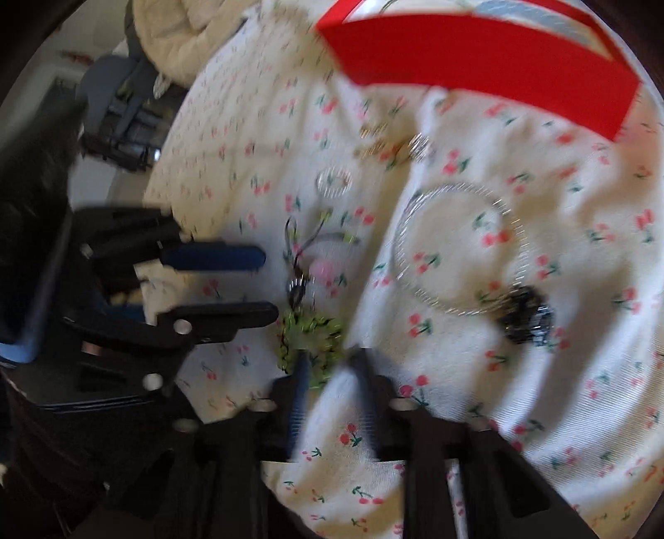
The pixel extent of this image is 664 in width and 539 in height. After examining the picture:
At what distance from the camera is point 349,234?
0.427 feet

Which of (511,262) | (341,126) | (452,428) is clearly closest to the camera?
(452,428)

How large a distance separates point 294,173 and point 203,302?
117mm

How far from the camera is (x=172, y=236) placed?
0.392 ft

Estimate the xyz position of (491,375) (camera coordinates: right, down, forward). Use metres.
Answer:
(0.067, 0.036, 0.090)

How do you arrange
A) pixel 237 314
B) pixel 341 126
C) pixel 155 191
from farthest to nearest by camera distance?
pixel 155 191 → pixel 341 126 → pixel 237 314

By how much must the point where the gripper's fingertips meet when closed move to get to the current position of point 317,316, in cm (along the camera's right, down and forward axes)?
(-0.9, -2.4, 0.5)

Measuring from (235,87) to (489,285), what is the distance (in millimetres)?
328

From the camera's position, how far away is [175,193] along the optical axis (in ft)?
0.826

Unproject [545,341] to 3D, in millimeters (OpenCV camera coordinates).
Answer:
(88, 21, 78)

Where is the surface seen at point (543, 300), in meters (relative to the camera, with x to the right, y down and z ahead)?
(0.088, 0.004, 0.080)

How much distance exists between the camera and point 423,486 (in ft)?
0.144

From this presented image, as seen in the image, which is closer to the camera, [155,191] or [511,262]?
[511,262]

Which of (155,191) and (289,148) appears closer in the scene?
(289,148)

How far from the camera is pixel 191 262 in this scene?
0.122m

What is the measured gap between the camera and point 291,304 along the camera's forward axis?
0.143 meters

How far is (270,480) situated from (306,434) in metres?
0.060

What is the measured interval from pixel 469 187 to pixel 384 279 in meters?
0.062

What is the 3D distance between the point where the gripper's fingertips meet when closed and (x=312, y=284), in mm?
43

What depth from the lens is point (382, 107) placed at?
0.125 metres

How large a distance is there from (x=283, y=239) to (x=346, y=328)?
66 mm

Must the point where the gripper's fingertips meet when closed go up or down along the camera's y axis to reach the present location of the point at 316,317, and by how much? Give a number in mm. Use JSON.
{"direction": "up", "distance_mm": 23}

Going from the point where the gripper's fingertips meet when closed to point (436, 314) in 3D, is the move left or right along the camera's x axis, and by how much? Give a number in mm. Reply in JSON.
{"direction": "right", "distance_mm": 44}

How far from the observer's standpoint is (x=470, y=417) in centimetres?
9.0

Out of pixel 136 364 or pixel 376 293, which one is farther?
pixel 376 293

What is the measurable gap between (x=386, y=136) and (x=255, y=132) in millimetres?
113

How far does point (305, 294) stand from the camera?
0.456 feet
